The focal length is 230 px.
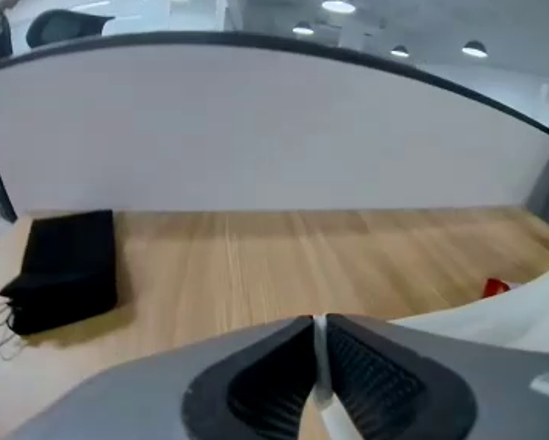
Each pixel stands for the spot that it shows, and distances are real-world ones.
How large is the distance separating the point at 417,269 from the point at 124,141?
0.429 m

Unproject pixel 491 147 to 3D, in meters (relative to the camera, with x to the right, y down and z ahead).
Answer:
(0.453, -0.150, 0.351)

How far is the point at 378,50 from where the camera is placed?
473.1 centimetres

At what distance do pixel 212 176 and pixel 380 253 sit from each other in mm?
260

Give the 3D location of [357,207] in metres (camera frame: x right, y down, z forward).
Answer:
(0.146, -0.021, 0.395)

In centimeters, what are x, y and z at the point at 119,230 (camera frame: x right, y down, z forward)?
(-21.6, 1.7, 30.4)

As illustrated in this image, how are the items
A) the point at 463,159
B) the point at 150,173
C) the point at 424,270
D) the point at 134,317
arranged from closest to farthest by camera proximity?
1. the point at 134,317
2. the point at 424,270
3. the point at 150,173
4. the point at 463,159

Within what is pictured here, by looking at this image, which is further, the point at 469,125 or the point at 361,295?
the point at 469,125

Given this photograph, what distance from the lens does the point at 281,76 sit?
0.260 m

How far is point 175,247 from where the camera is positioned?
29.0cm

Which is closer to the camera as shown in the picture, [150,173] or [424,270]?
[424,270]

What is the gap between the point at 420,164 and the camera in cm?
35.7

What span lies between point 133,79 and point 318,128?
24.8 cm

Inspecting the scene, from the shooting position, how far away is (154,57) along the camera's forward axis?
0.231m

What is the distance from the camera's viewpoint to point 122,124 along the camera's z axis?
27.0cm

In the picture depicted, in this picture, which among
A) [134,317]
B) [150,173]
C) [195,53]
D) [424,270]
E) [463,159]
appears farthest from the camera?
[463,159]

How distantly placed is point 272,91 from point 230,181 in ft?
0.451

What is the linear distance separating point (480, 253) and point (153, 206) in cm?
53.5

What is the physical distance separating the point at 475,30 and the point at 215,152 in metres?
6.407

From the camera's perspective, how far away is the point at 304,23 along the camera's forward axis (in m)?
4.438

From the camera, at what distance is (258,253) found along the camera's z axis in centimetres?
29.3

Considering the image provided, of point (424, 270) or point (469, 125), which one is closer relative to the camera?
point (424, 270)

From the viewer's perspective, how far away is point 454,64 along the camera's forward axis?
3.816 meters
